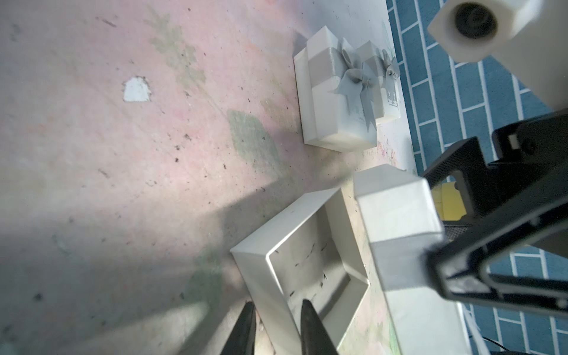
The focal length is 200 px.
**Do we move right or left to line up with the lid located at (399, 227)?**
right

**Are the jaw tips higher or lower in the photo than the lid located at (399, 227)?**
lower

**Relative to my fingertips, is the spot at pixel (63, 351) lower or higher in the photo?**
lower

